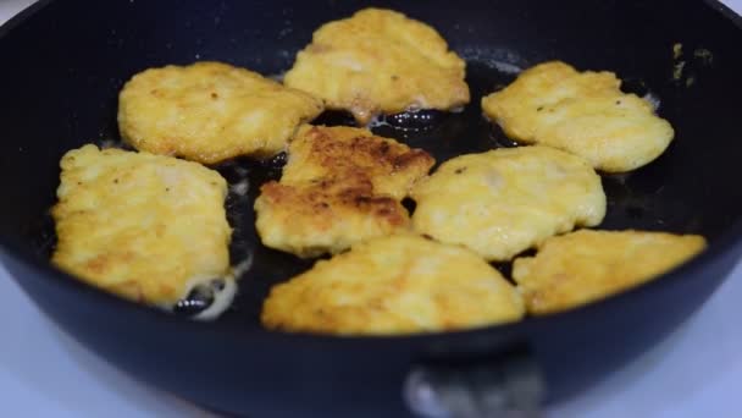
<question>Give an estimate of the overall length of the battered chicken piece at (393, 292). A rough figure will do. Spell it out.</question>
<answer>nine centimetres</answer>
